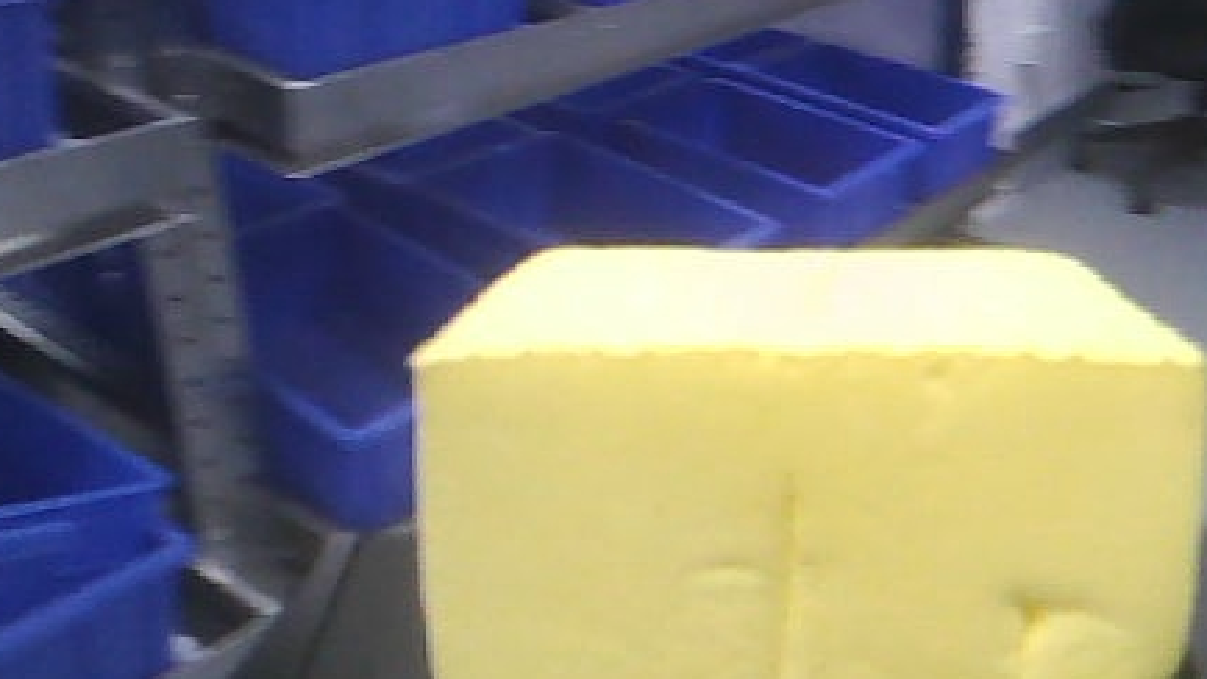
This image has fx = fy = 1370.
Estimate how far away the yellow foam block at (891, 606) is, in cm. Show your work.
Actual size ≈ 5.0 cm
Endpoints: (426, 606), (1188, 606)
Size in pixels = 1188 - 426 = 762 px
Distance from the camera = focal length * actual size / size in pixels = 1370 * 5.0 / 762 = 9.0 cm
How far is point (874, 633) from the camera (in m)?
0.088
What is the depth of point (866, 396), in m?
0.086
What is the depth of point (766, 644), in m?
0.087
